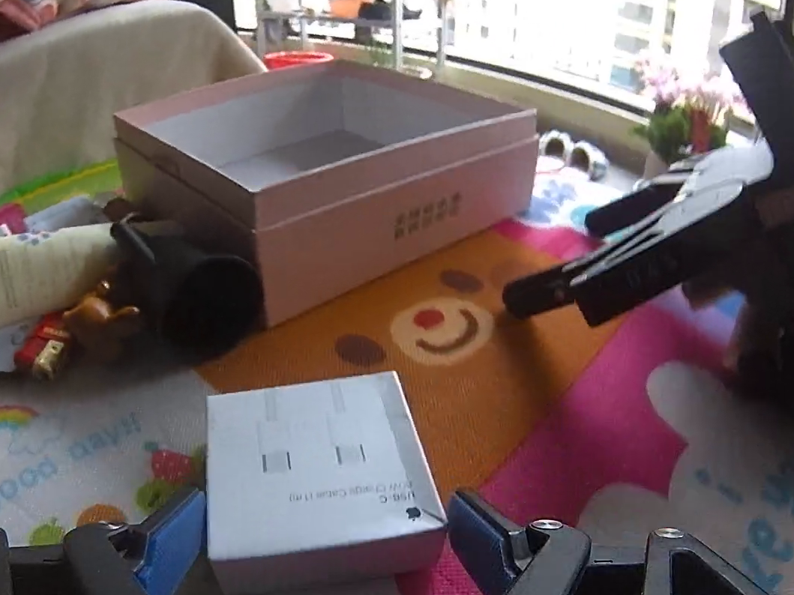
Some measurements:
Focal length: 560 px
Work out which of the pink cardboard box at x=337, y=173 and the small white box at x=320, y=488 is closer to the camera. Pretty sure it's the small white box.
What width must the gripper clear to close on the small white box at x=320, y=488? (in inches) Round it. Just about 2 in.
